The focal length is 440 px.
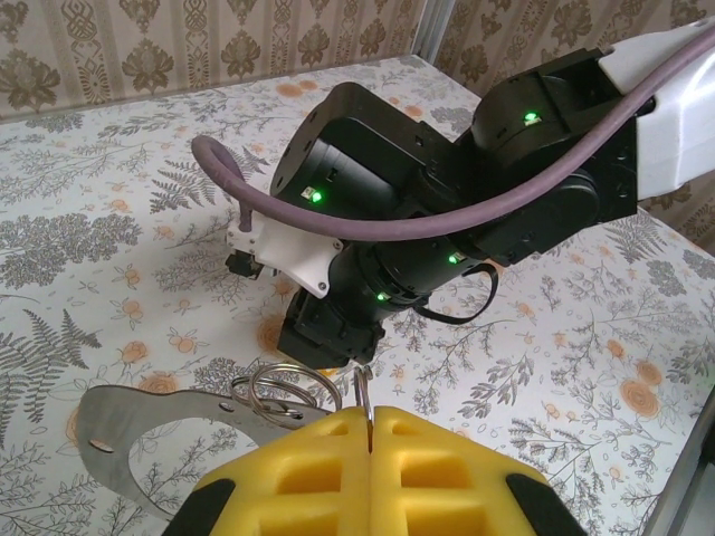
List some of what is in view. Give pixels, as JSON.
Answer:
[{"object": "flat plate", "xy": [134, 404]}, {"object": "keyring", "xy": [284, 391]}]

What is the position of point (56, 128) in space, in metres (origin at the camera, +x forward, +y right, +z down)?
(0.495, -0.350, -0.161)

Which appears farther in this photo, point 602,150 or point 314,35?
point 314,35

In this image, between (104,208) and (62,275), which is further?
(104,208)

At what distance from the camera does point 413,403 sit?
1.225ft

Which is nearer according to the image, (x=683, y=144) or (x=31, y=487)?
(x=683, y=144)

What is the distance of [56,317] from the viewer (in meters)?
0.350

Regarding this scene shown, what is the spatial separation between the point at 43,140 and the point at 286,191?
42.7cm

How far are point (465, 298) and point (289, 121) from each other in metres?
0.353

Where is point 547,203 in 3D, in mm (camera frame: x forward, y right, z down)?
(191, 82, -29)

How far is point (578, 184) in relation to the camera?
18.5 cm

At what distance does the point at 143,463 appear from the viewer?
0.296m

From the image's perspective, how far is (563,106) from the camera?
7.46 inches

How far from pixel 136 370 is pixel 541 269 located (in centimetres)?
44.5

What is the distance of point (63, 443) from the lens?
293mm

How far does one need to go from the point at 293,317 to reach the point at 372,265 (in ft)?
0.262

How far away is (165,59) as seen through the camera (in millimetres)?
593

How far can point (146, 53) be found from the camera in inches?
22.45
